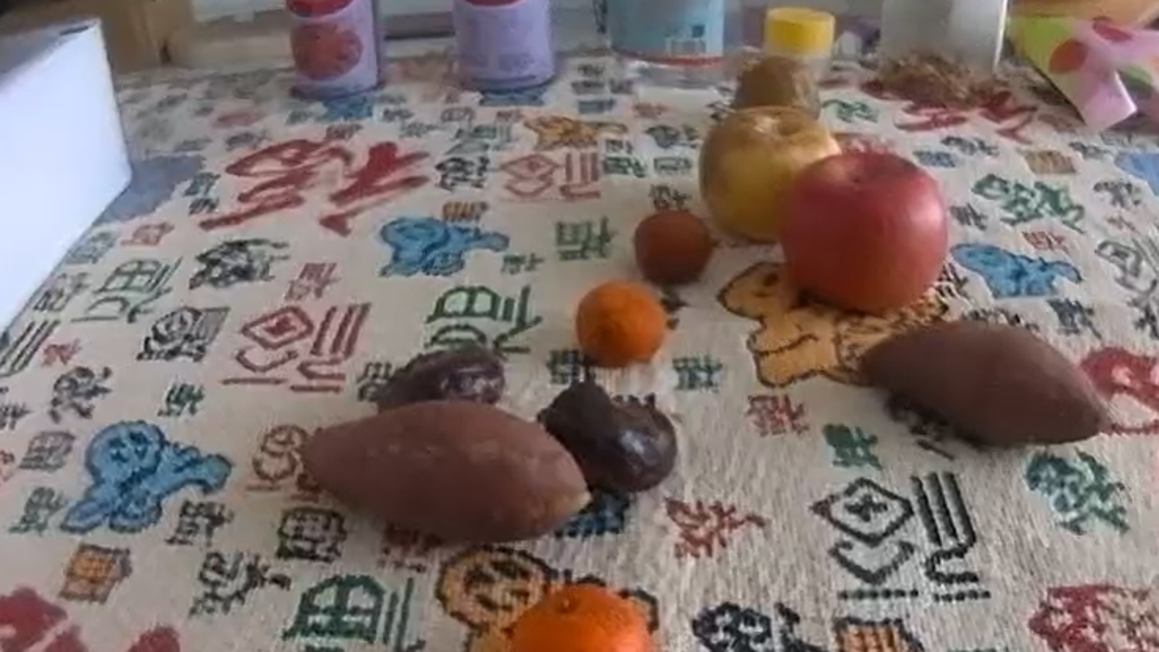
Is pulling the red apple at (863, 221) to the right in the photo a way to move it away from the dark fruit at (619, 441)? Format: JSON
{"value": "yes"}
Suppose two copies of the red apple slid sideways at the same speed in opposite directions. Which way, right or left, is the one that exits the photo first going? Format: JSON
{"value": "right"}
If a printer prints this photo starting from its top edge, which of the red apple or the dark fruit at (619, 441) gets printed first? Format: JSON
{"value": "the red apple"}
